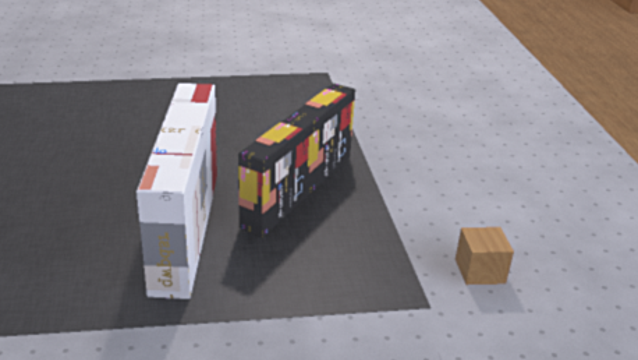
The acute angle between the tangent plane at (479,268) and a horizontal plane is 90°.
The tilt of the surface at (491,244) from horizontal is 1°.
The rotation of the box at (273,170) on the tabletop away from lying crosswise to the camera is 61°.
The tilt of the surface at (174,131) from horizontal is 0°.
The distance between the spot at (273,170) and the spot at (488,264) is 5.1 inches.
